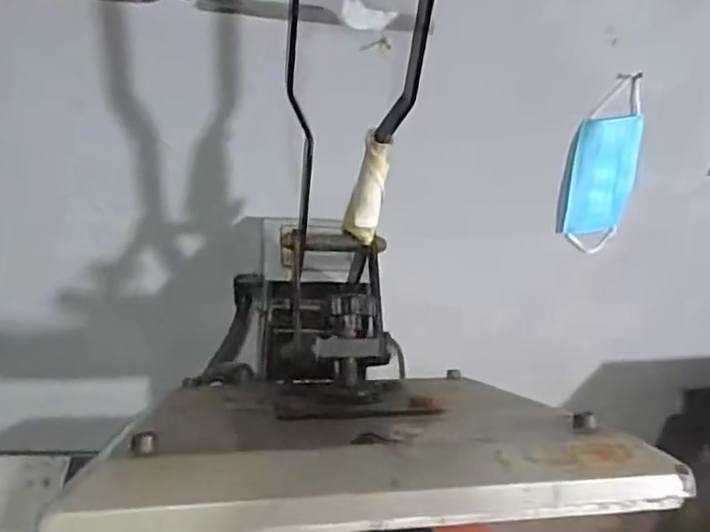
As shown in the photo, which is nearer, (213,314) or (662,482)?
(662,482)

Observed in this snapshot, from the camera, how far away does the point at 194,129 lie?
2.629ft

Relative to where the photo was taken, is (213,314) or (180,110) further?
(213,314)

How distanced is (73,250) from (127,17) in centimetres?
32.9

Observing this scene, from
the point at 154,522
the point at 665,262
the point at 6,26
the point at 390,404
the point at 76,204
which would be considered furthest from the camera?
the point at 665,262

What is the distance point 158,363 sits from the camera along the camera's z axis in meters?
0.895

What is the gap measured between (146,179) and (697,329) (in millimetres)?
1179

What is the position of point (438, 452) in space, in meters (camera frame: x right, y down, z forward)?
(0.051, 0.114, 0.389)

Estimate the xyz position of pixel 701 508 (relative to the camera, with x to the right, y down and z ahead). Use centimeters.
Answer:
(56.5, 39.6, 104.0)

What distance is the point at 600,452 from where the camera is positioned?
1.301 feet

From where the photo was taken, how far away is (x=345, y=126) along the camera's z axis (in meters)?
0.820

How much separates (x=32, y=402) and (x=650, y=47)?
98.2cm

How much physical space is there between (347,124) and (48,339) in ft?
1.706

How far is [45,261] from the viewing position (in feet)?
2.910

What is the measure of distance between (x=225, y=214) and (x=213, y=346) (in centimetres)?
18.5

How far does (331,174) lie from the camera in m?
0.844

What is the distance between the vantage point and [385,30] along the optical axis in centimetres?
76.4

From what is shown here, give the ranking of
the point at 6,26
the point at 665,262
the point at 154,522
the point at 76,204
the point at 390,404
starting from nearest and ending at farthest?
1. the point at 154,522
2. the point at 390,404
3. the point at 6,26
4. the point at 76,204
5. the point at 665,262

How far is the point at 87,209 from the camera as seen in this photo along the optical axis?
0.865 meters

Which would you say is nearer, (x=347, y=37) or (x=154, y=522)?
(x=154, y=522)

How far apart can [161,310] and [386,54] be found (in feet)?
1.497

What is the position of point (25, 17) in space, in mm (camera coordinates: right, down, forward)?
(-386, -292, 746)

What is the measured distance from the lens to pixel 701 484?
1046 mm
